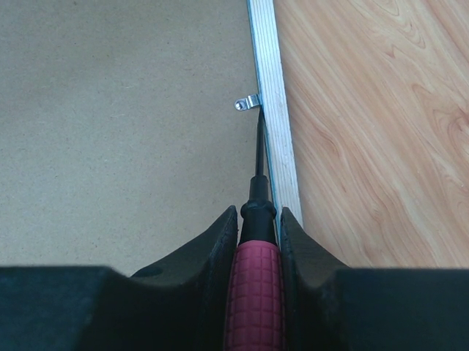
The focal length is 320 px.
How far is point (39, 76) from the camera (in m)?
0.189
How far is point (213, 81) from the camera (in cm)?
20.4
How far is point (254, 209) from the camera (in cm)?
14.0
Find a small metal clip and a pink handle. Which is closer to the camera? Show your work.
Small metal clip: pixel (248, 102), depth ~ 20.6 cm
Pink handle: pixel (254, 323), depth ~ 9.7 cm
Comparison: 9.7 < 20.6
Closer: pink handle
